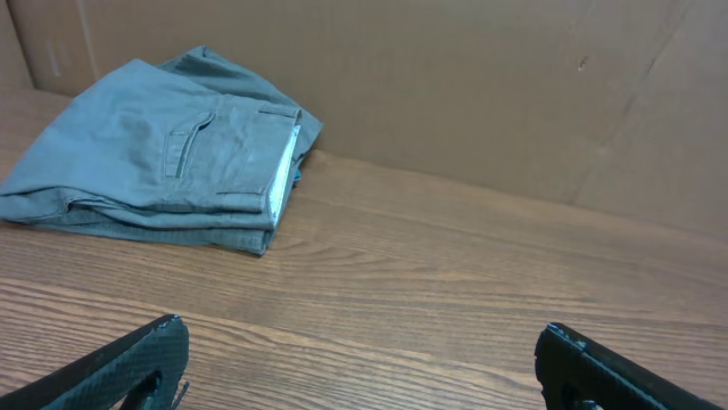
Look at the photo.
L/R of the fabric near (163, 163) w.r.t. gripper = left
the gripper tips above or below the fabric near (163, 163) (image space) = below
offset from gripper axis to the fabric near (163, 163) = left: 0.208 m; down: 0.055 m
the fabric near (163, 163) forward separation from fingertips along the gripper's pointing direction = 0.287 m
